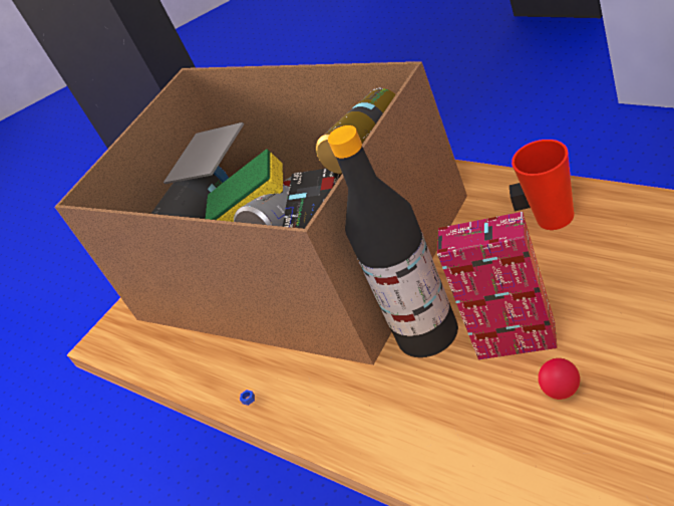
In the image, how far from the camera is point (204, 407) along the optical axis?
44.16 inches

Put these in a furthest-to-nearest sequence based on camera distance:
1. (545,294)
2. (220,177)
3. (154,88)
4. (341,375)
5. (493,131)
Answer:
(493,131)
(154,88)
(220,177)
(341,375)
(545,294)

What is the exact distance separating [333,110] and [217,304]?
0.31 meters

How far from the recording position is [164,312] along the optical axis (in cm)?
123.5

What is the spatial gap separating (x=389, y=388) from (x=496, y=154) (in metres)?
1.77

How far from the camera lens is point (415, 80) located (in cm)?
109.2

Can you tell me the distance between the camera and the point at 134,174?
4.136ft

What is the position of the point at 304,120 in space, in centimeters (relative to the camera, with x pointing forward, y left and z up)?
(127.5, 4.6, 18.6)

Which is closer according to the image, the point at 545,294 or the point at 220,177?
the point at 545,294

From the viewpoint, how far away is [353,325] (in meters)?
1.03

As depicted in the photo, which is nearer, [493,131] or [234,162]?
[234,162]

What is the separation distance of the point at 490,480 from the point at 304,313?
29.3 centimetres

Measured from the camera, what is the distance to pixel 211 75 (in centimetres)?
129.8

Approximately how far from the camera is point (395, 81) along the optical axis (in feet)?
3.74

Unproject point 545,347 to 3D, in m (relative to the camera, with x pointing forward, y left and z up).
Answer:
(0.995, -0.229, -0.105)

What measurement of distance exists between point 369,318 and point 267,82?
39.4cm

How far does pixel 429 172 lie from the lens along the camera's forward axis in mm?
1142
